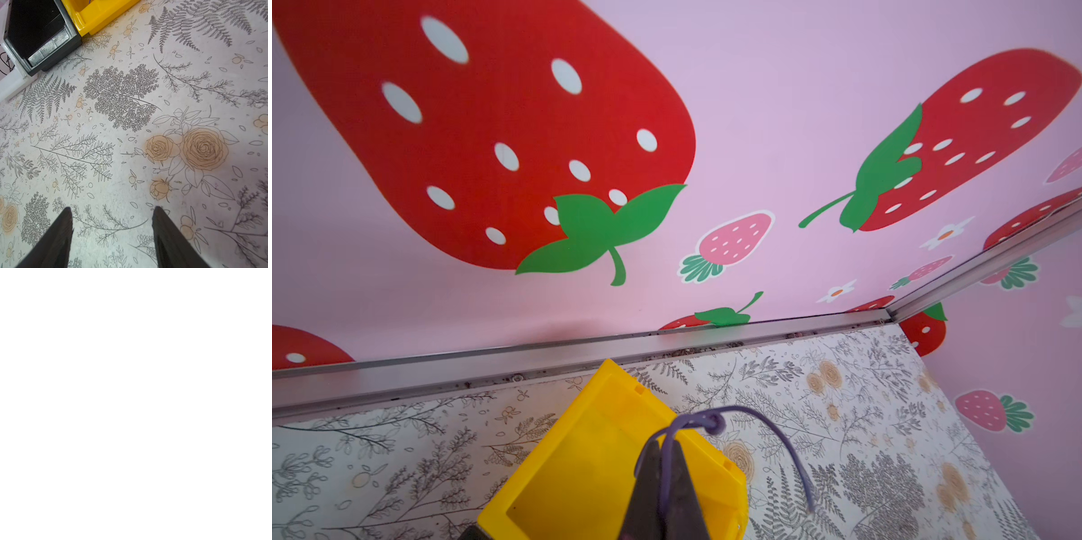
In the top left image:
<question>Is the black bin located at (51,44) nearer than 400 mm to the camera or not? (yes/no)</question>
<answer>yes</answer>
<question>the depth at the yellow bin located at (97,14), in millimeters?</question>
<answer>222 mm</answer>
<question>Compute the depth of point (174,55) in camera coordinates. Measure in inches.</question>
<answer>7.8 in</answer>
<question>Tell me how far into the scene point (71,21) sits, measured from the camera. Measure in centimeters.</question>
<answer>22.2 cm</answer>
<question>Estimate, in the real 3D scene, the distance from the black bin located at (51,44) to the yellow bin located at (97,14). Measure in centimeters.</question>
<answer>9.1 cm</answer>
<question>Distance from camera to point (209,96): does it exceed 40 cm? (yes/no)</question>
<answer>no</answer>
